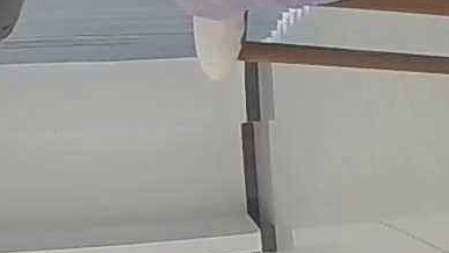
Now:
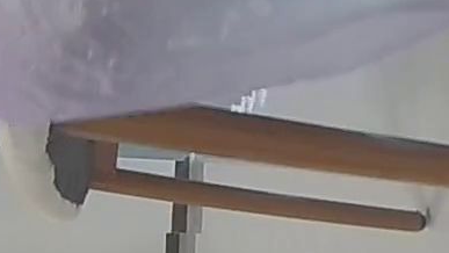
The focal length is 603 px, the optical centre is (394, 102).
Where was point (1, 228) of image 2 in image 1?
[89, 135]
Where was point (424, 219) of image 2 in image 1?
out of view
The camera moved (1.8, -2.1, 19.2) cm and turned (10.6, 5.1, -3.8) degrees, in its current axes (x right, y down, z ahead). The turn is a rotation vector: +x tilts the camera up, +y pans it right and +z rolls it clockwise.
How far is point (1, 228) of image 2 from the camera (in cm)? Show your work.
In image 1: (89, 135)
Lens distortion: too large to triangulate
Depth by eye: about 292.7 cm
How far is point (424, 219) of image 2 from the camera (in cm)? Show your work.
In image 1: out of view, so can't triangulate
Depth by eye: about 77.0 cm
